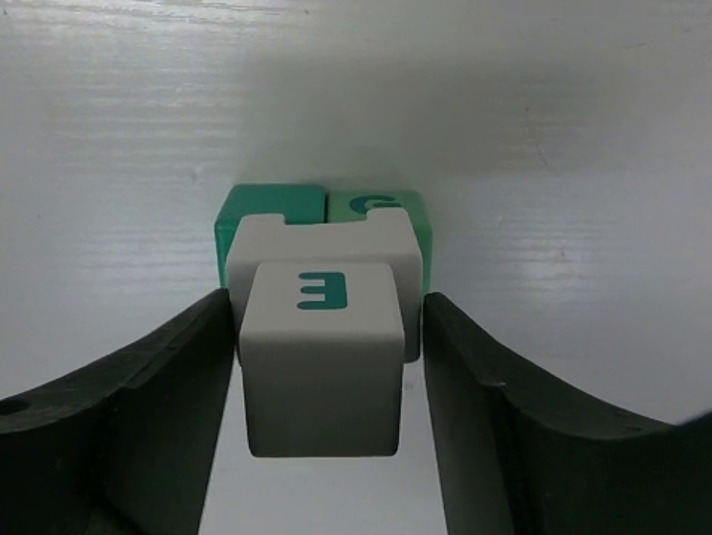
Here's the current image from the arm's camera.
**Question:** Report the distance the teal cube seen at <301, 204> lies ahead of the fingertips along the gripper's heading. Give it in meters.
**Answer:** Roughly 0.035 meters.

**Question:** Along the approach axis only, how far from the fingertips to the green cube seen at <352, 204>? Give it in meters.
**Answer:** Roughly 0.040 meters.

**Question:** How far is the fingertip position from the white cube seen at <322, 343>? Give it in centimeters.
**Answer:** Roughly 4.5 centimeters.

